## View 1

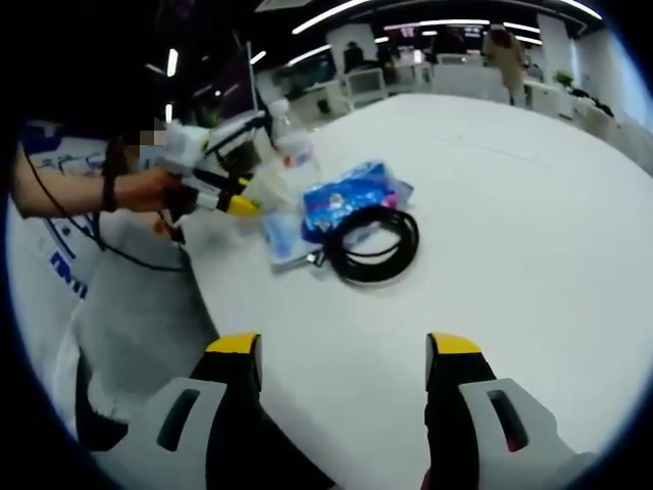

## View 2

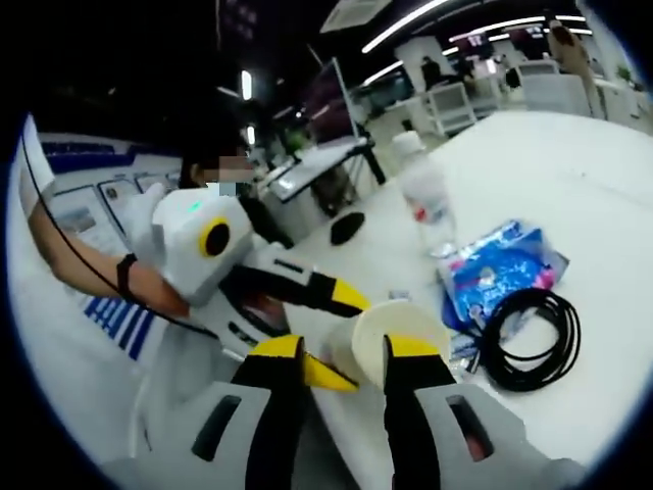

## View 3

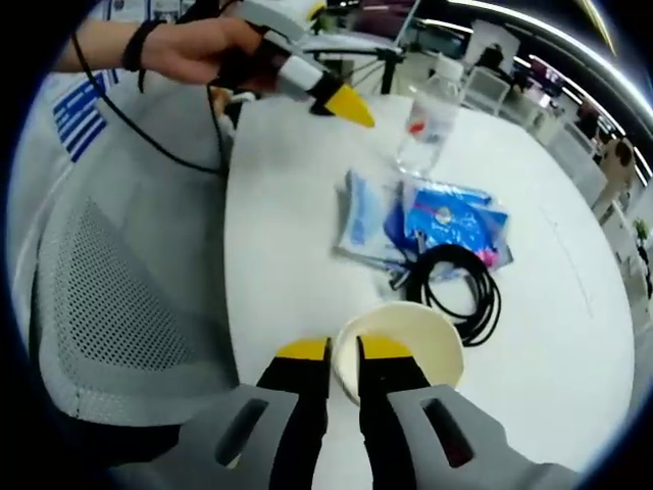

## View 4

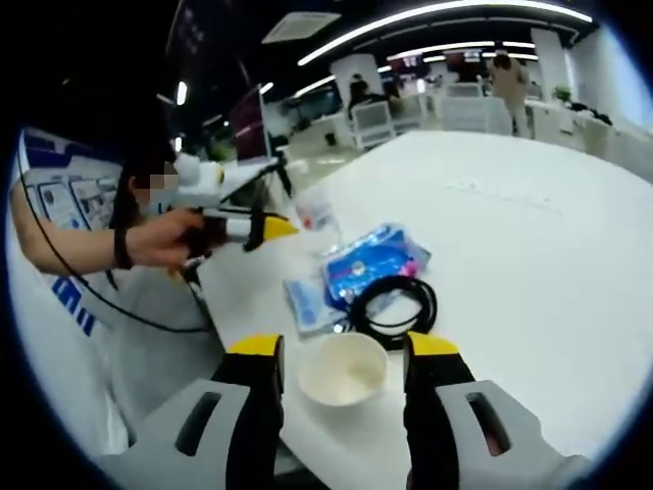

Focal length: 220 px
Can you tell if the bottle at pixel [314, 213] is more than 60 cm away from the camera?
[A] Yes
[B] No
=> B
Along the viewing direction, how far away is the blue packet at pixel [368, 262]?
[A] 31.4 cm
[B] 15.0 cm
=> A
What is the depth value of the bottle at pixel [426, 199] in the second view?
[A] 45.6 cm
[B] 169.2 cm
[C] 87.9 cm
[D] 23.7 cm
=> D
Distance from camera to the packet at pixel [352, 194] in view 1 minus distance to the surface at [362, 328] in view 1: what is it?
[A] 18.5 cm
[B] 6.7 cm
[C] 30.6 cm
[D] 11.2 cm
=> D
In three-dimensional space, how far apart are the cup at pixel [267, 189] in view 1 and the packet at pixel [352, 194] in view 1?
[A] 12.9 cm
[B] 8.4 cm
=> A
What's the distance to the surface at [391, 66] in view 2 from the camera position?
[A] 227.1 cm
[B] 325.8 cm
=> B
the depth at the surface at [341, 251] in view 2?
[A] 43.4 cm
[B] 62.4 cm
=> A
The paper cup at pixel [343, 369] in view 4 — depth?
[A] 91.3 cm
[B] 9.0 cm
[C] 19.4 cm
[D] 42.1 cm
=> C
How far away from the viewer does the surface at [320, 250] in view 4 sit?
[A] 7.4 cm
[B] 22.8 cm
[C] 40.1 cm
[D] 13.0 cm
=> C
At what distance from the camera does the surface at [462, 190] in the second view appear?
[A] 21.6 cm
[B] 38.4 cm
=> B
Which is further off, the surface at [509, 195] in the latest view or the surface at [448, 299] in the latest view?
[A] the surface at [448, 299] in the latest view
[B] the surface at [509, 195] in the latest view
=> B
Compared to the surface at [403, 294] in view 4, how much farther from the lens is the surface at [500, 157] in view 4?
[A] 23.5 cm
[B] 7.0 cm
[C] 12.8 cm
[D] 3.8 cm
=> A
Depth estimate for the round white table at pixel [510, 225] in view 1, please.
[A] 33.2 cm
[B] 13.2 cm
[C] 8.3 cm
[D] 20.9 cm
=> D
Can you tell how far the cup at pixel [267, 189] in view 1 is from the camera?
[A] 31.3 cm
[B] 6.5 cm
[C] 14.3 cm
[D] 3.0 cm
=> A
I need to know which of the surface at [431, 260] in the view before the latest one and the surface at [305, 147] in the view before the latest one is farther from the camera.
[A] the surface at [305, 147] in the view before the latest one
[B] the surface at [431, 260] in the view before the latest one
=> A
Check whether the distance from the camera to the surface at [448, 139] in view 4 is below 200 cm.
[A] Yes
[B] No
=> A
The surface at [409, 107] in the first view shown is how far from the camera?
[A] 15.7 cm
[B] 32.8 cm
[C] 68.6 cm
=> C
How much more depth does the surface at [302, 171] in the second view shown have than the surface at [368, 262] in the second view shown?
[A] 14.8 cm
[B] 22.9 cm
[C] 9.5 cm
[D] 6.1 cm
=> B
